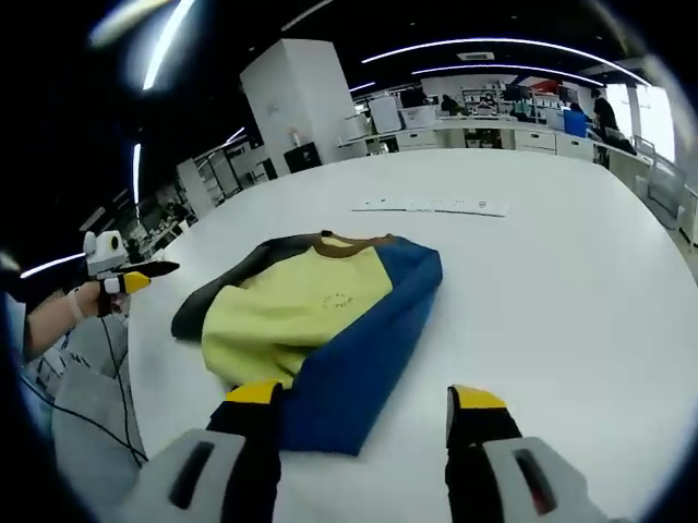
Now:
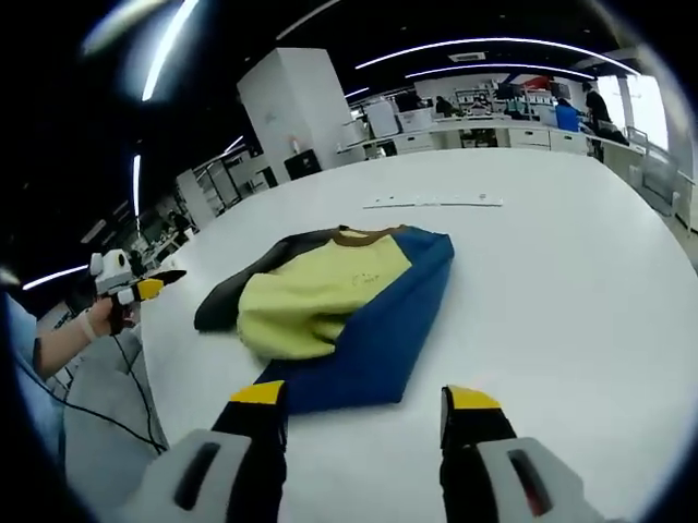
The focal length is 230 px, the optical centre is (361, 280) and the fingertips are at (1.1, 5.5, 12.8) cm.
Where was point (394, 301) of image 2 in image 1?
[367, 332]
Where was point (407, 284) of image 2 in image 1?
[384, 313]
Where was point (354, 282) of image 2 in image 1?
[326, 305]
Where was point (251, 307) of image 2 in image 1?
[214, 331]
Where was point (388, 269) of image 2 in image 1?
[365, 291]
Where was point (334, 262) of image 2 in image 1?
[311, 274]
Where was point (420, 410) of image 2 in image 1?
[390, 452]
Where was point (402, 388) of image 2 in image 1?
[366, 435]
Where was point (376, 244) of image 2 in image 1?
[358, 257]
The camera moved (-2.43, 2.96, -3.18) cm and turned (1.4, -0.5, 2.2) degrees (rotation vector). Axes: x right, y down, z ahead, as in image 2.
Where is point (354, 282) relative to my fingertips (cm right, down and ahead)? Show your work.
Match in image 1: (326, 305)
Lens distortion: small
Without the rotation = (326, 305) rotated by (-1.4, 0.5, -2.2) degrees = (329, 312)
Disparity in y = 312 - 282 = 30 px
Pixels from centre = 312 - 280 = 32 px
Depth = (focal length · move down - pixels from centre · move ahead) / disparity = (230 · 2.96 - 32 · (-3.18)) / 30 = (680.8 - (-101.76)) / 30 = 782.56 / 30 = 26.1 cm
Right of the camera = (x - centre x) · depth / focal length = (354 - 361) · 26.1 / 230 = -0.8 cm
Down from the camera = (y - centre y) · depth / focal length = (282 - 280) · 26.1 / 230 = 0.2 cm
From the fingertips = (right, down, depth) - fingertips = (-0.8, 0.2, 26.1) - (1.1, 5.5, 12.8) = (-1.9, -5.3, 13.3) cm
Between the fingers? no
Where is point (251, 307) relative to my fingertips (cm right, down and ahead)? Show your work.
Match in image 1: (214, 331)
Lens distortion: too large to triangulate
Depth ≈ 21.5 cm
Right of the camera ≈ -11.2 cm
Down from the camera ≈ 2.8 cm
From the fingertips = (right, down, depth) - fingertips = (-11.2, 2.8, 21.5) - (1.1, 5.5, 12.8) = (-12.3, -2.7, 8.7) cm
Between the fingers? no
